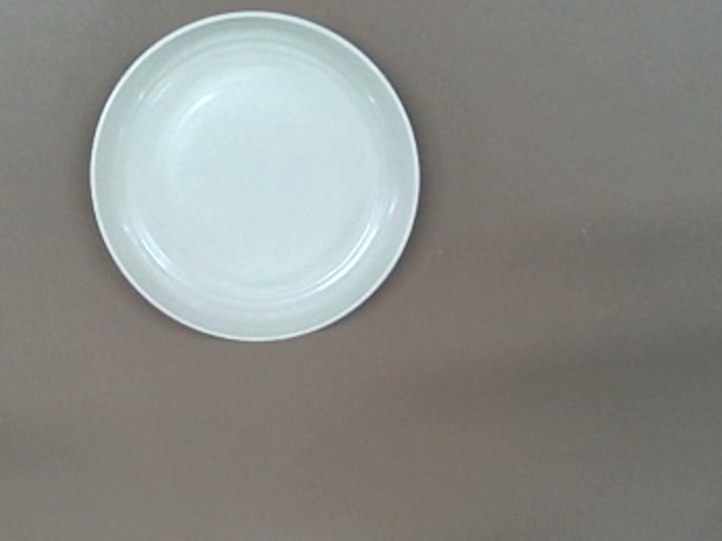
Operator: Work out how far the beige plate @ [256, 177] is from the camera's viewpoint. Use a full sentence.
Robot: In camera coordinates, the beige plate @ [256, 177] has a depth of 506 millimeters.
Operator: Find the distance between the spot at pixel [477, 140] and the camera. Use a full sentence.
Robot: The scene depth at the spot at pixel [477, 140] is 516 millimeters.
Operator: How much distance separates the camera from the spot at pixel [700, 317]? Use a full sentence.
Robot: The picture puts the spot at pixel [700, 317] at a depth of 554 millimeters.
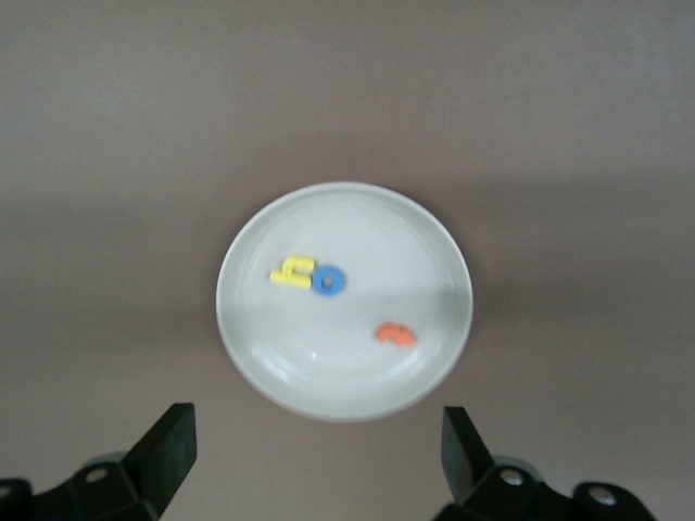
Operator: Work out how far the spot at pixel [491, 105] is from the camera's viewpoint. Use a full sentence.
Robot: In camera coordinates, the spot at pixel [491, 105] has a depth of 304 millimeters.
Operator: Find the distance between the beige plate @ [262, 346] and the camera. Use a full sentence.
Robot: The scene depth at the beige plate @ [262, 346] is 352 millimeters.
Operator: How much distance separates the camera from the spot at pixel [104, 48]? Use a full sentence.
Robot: The picture puts the spot at pixel [104, 48] at a depth of 294 millimeters.
